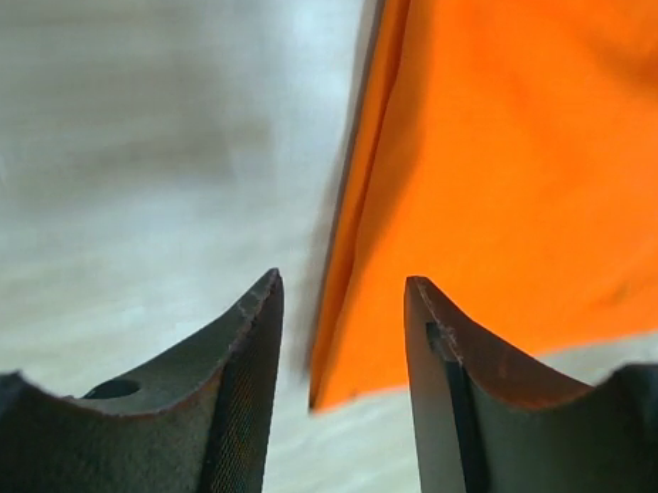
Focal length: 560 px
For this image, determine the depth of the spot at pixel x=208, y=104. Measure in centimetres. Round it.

About 16 centimeters from the camera.

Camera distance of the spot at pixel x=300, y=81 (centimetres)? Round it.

Approximately 16 centimeters.

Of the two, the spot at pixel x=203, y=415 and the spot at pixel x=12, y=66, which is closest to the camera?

It's the spot at pixel x=203, y=415.

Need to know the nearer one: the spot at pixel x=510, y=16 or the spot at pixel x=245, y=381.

The spot at pixel x=245, y=381 sits closer.

